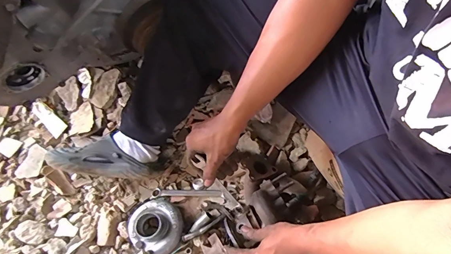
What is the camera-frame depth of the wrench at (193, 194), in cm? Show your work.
Edge pixels: (153, 193), (223, 193)
Actual size parallel to the image plane ≈ 17.8 cm
Size in the image = 223 − 153 = 70 px
Focal length ≈ 310 px
Depth = focal length × actual size ÷ size in the image = 310 × 17.8 ÷ 70 = 78.8 cm
